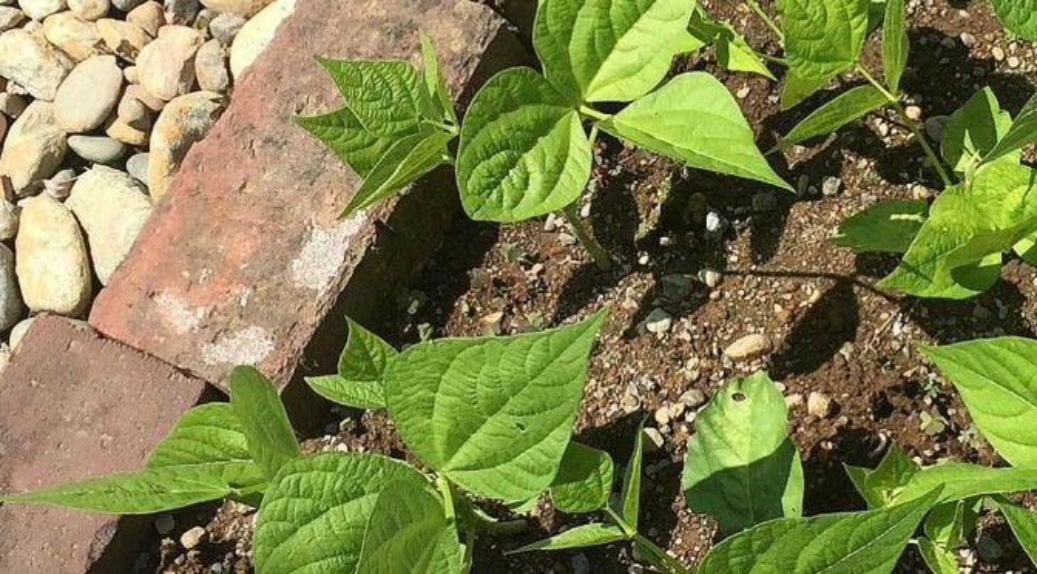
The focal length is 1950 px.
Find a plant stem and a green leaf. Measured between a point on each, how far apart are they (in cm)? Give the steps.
Plant stem: pixel (909, 125), depth: about 90.6 cm
Green leaf: pixel (493, 406), depth: about 74.0 cm
Offset across the image: about 22.6 cm
Depth offset = 90.6 - 74.0 = 16.6 cm
Straight-line distance = sqrt(offset across the image^2 + depth offset^2) = sqrt(22.6^2 + 16.6^2) = 28.0 cm
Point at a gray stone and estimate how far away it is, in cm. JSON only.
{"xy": [51, 259], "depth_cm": 114.2}
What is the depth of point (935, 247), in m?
0.850
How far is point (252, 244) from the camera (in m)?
1.032
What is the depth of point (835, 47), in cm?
84.7
